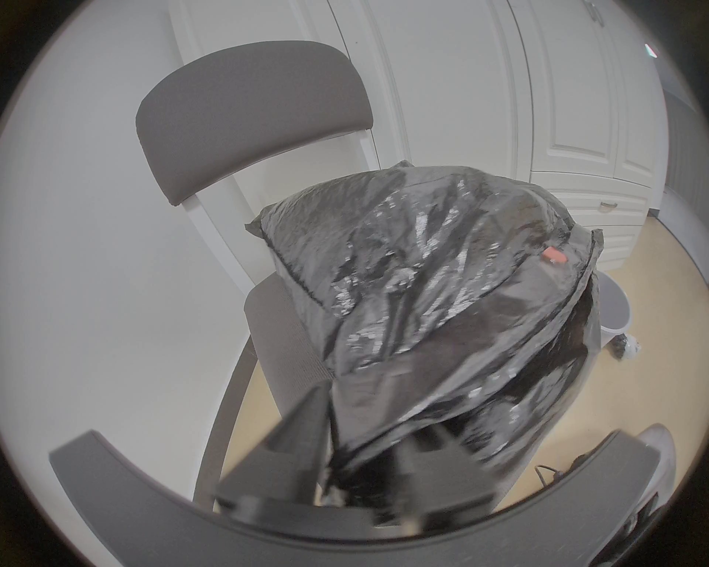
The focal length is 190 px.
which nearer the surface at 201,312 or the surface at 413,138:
The surface at 413,138.
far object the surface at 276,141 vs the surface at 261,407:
The surface at 261,407.
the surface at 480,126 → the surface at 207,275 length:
89.0cm.
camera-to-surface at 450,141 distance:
34.4cm.
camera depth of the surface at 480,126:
30.2cm.
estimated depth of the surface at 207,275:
55.9cm.
